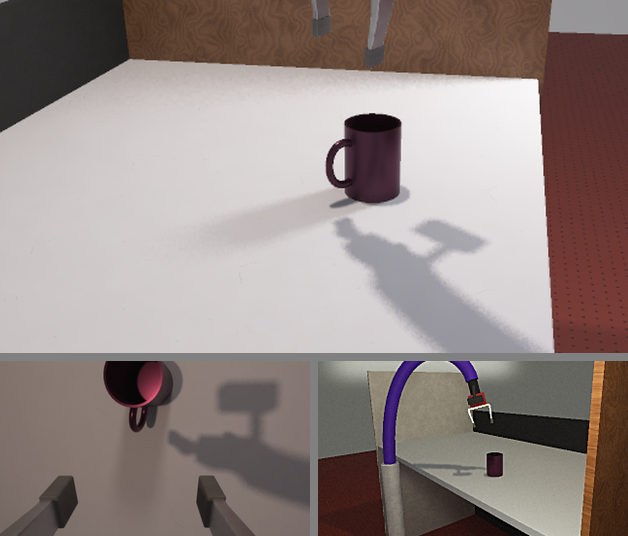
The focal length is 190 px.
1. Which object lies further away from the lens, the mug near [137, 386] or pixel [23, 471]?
pixel [23, 471]
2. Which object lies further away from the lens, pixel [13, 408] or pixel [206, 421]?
pixel [13, 408]
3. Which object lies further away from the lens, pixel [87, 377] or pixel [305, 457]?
pixel [87, 377]
